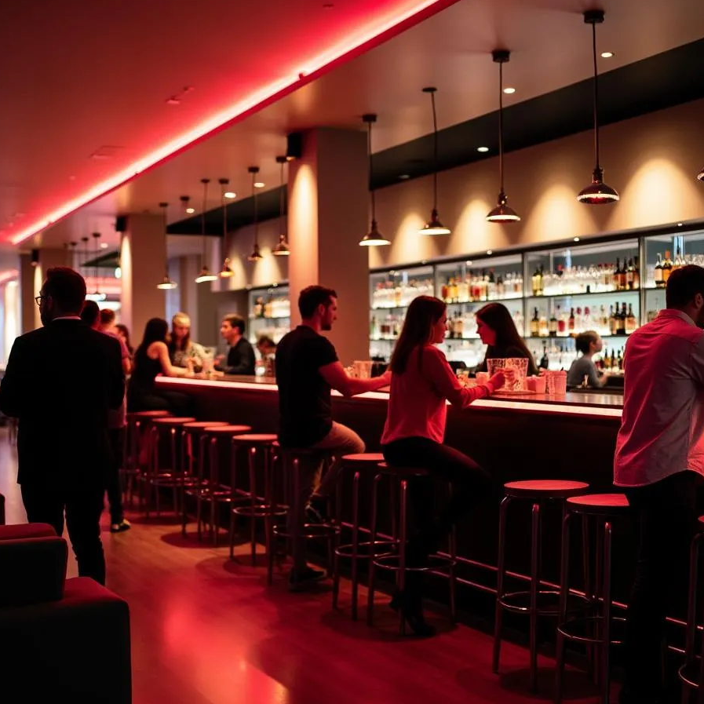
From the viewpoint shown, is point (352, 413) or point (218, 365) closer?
point (352, 413)

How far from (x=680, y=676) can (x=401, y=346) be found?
200 centimetres

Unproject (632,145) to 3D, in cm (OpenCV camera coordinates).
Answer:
(216, -159, 753)

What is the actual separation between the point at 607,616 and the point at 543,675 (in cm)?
75

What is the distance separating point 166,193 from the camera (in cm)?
1095

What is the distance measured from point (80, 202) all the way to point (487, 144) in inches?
231

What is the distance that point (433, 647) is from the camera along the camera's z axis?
4.40m

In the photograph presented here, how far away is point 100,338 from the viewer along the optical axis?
4.00 meters

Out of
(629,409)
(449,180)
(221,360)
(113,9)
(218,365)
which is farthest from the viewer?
(221,360)

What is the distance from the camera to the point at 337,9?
5661mm

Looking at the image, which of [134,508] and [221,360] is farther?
[221,360]

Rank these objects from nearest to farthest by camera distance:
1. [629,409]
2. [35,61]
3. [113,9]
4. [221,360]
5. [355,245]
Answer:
[629,409], [113,9], [35,61], [355,245], [221,360]

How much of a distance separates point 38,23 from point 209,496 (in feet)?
10.9

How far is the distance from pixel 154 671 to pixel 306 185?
4685mm

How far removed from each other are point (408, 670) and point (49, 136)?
21.1 ft

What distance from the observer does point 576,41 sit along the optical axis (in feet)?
18.7

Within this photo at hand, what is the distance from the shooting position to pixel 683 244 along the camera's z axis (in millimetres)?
7737

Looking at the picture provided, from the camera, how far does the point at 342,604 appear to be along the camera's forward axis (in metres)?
5.15

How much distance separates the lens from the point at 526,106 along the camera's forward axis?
7620 millimetres

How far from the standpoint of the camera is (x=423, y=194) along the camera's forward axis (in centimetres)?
1015

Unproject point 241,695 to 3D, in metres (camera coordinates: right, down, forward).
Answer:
(-0.43, 1.34, 3.76)

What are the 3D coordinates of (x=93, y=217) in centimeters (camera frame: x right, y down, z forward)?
(-336, -175, 1265)

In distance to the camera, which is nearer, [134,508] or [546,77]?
[546,77]
